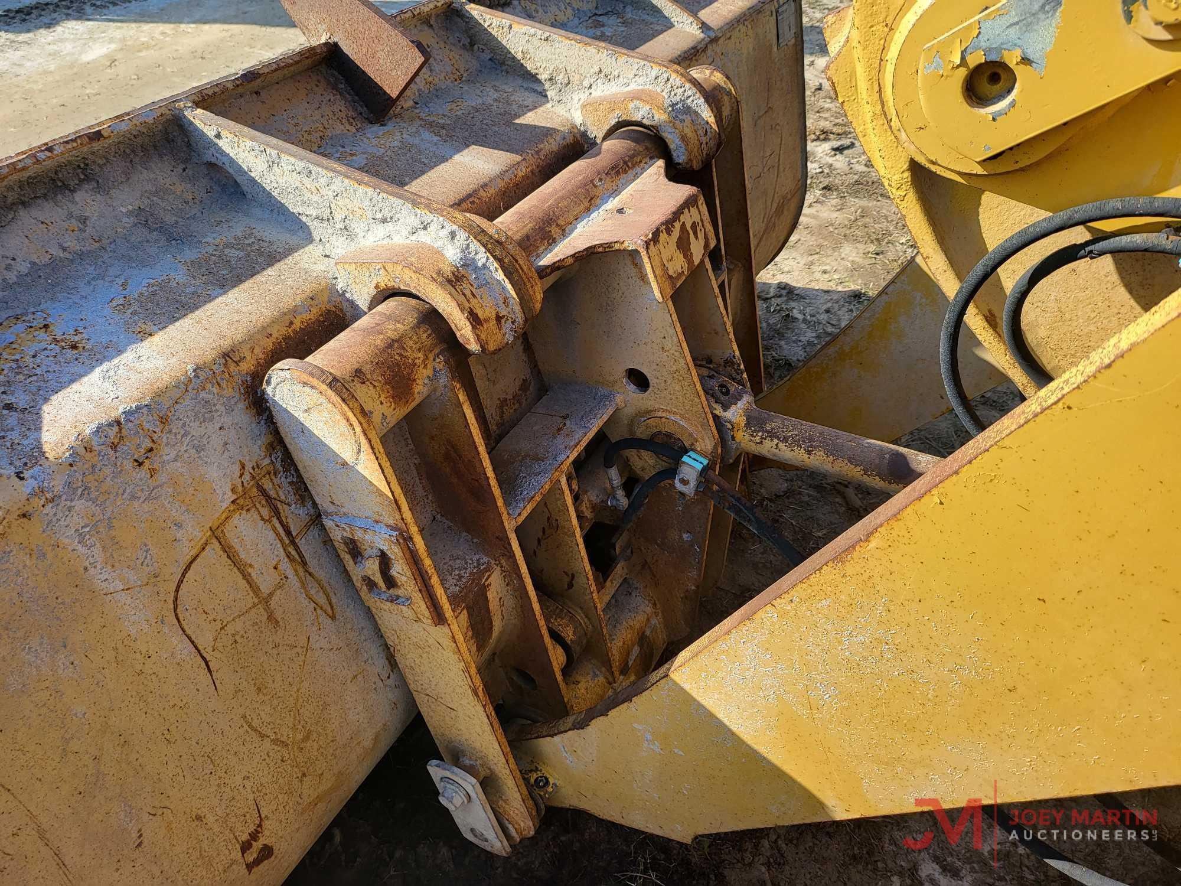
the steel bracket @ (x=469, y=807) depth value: 180.0 cm.
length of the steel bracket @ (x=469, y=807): 19.0 cm.
